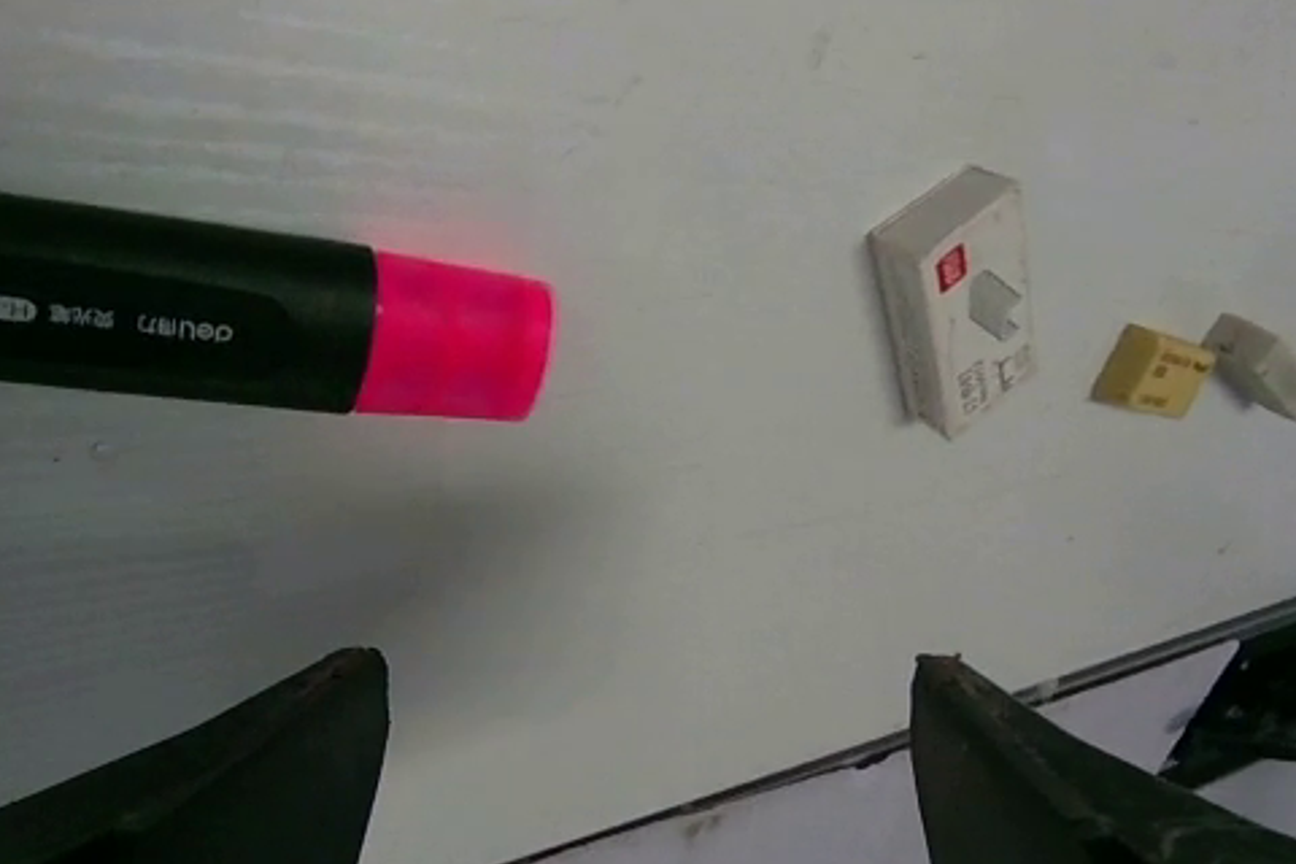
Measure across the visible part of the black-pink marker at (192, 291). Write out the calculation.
Actual size ≈ 2.5 cm
Edge pixels: (181, 398), (199, 224)
Size in the image = sqrt((199 - 181)^2 + (398 - 224)^2) = 175 px
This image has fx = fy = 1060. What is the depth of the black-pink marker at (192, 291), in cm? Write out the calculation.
Depth = focal length * actual size / size in the image = 1060 * 2.5 / 175 = 15.1 cm
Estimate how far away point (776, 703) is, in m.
0.306
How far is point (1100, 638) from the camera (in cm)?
39.9
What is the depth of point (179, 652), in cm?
19.3
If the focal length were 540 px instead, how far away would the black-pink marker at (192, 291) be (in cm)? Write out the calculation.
Depth = focal length * actual size / size in the image = 540 * 2.5 / 175 = 7.7 cm
